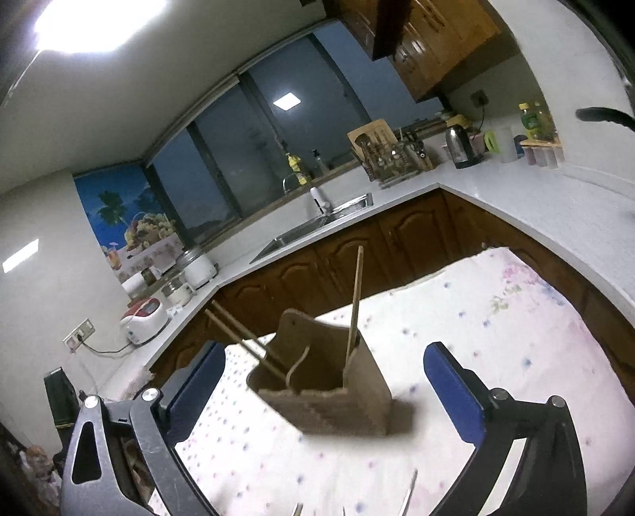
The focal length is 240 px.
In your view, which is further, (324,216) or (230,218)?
(230,218)

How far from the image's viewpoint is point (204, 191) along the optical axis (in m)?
2.00

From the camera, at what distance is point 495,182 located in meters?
0.65

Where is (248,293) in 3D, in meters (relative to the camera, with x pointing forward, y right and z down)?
(1.481, -0.462, 0.133)

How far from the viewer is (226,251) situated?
2015mm

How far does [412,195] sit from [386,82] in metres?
1.11

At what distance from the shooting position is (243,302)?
1516 mm

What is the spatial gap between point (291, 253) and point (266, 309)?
428 mm

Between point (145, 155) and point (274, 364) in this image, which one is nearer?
point (274, 364)

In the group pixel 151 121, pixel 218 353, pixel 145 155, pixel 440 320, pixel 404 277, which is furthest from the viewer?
pixel 145 155

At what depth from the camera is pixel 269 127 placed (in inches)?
66.58

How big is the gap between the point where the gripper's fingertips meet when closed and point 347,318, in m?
0.40

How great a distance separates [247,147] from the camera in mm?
1787

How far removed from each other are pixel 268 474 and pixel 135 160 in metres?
2.79

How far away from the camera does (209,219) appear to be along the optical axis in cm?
210.7

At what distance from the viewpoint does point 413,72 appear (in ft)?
3.45

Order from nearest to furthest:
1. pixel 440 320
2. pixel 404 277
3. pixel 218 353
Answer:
1. pixel 218 353
2. pixel 440 320
3. pixel 404 277

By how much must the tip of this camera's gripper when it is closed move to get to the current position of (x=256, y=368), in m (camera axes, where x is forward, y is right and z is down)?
(0.173, -0.089, 0.094)

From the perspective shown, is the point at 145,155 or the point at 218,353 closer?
the point at 218,353

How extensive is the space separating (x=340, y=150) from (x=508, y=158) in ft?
4.04

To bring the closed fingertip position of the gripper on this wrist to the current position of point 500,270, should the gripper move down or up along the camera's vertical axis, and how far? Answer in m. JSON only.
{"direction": "up", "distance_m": 0.039}

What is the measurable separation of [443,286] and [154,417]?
497 millimetres

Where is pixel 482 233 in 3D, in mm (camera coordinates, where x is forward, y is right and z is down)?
(725, 571, -137)

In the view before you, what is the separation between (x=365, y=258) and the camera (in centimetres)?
127.3

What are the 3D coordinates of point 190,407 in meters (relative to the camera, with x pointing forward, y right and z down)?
(0.073, -0.050, 0.051)

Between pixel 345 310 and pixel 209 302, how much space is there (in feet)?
3.73

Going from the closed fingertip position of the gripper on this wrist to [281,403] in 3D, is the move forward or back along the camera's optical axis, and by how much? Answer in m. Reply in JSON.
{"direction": "forward", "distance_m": 0.148}
